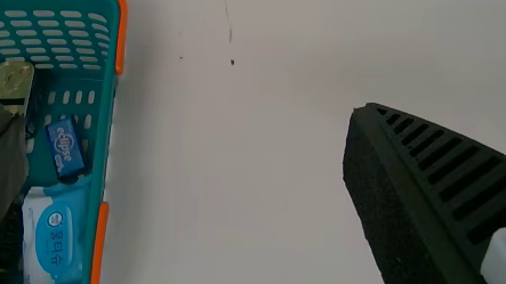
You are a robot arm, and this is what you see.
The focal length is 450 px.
Q: Would you mind estimating how wide the small blue box is? Give it in centimetres. Round it.
A: roughly 4 centimetres
Q: How far apart, point to point, are the white-and-blue packet at column 54, row 244 and the small blue box at column 64, row 147? Give it in centimetres. Round it.
A: roughly 13 centimetres
Q: Range to the small blue box? Give it in centimetres. Round it.
A: roughly 57 centimetres
